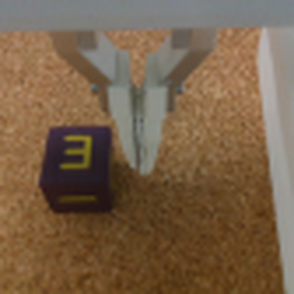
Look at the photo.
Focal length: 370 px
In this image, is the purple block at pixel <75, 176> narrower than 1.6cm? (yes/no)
no
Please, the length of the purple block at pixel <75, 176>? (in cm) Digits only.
4.5
